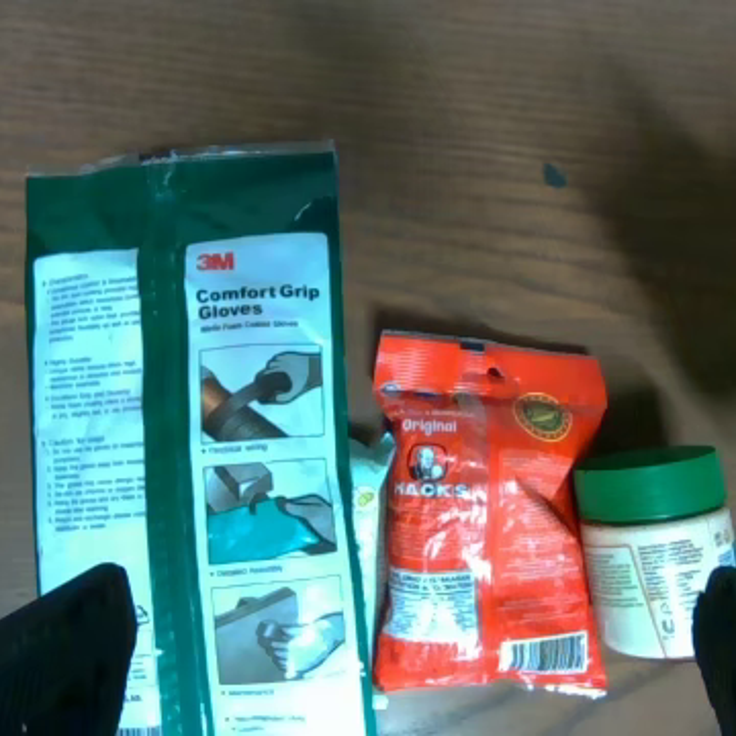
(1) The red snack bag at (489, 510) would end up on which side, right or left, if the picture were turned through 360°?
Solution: Right
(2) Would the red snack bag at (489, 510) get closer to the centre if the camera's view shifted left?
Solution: No
